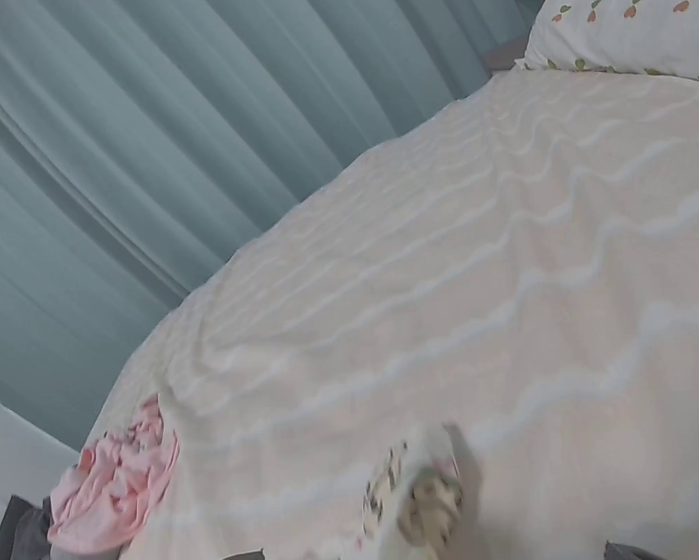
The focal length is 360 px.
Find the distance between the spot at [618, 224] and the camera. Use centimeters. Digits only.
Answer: 19.4
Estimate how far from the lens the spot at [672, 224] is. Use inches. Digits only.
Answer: 6.5
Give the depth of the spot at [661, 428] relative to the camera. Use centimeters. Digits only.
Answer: 9.7
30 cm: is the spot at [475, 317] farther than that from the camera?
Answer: no
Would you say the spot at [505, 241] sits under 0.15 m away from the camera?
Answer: no
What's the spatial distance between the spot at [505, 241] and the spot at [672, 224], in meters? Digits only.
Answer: 0.121
